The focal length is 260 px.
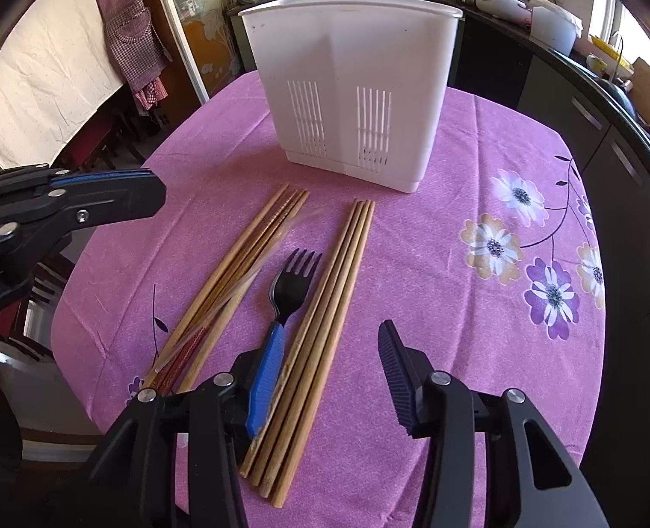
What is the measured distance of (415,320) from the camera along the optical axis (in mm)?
169

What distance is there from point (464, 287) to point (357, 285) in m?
0.081

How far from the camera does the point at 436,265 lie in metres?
0.185

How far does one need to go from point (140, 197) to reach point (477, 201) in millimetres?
248

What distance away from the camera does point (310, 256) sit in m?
0.199

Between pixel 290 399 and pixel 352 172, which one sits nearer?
pixel 290 399

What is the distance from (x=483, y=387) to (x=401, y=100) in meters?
0.196

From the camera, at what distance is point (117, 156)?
65.60 inches

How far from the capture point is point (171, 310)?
191 millimetres

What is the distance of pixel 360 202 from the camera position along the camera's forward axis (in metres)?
0.213

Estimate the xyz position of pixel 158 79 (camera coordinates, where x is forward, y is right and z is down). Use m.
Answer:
(0.856, -0.819, -0.908)

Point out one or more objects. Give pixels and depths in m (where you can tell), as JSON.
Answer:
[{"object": "black plastic fork", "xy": [293, 279], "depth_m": 0.190}, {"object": "checked apron", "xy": [133, 39]}, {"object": "flowered pink tablecloth", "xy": [501, 198], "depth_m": 0.209}, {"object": "white two-compartment utensil holder", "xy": [351, 91], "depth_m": 0.148}]

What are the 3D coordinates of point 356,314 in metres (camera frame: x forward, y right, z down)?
(0.176, 0.021, 0.034)

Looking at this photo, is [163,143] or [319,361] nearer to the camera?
[319,361]

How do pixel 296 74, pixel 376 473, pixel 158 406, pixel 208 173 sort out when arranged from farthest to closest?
1. pixel 208 173
2. pixel 296 74
3. pixel 376 473
4. pixel 158 406

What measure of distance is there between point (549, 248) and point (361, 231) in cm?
18.3

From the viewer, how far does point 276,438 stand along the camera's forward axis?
0.139 metres

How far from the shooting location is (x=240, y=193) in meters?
0.238
